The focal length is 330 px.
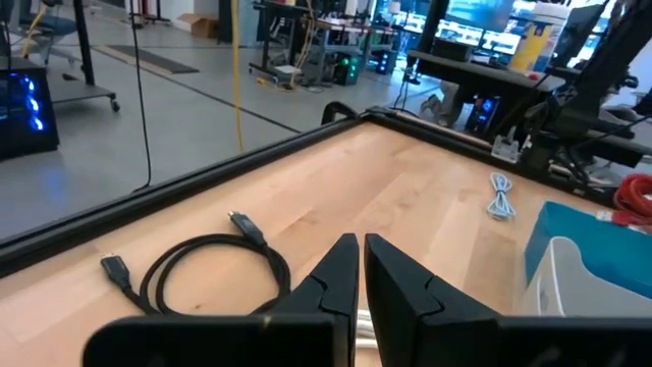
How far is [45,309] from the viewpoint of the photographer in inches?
9.32

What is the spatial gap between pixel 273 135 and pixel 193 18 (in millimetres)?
4213

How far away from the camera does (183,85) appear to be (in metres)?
3.701

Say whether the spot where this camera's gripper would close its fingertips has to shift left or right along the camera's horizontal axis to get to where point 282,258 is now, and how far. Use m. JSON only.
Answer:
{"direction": "left", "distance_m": 0.055}

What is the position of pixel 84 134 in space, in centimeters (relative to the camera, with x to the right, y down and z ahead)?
(-177.9, -38.6, 237.5)

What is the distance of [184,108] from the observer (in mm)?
3117

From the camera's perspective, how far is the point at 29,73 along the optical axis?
1981 mm

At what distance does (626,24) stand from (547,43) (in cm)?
65.8

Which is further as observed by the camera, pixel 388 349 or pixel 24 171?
pixel 24 171

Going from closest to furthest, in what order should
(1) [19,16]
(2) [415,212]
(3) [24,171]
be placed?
(2) [415,212]
(3) [24,171]
(1) [19,16]

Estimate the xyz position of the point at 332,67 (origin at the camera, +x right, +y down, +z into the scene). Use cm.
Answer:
(5.5, -165.5, 457.5)

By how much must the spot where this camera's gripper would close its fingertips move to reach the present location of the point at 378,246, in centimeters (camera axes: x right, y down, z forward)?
(0.4, -0.2, -1.5)

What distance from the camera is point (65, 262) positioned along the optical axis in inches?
10.84

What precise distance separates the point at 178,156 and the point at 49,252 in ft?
7.200

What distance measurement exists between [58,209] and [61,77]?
2.118 metres

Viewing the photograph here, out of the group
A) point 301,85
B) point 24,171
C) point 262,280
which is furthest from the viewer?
point 301,85

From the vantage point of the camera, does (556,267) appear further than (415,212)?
No

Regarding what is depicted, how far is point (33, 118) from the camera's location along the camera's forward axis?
2056 millimetres

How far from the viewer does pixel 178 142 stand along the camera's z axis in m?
2.501

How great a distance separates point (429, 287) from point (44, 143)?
282.0 cm

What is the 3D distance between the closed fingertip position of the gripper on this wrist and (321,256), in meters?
0.239

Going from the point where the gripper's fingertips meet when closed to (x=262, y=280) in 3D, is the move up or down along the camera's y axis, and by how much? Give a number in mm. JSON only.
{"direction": "down", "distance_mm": 65}

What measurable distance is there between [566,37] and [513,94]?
252 millimetres

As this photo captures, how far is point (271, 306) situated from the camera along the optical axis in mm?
275

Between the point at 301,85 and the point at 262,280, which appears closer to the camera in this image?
the point at 262,280

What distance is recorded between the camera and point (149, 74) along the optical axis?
12.487 feet

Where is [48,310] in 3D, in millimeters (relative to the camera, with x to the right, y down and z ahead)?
(-203, 89, 236)
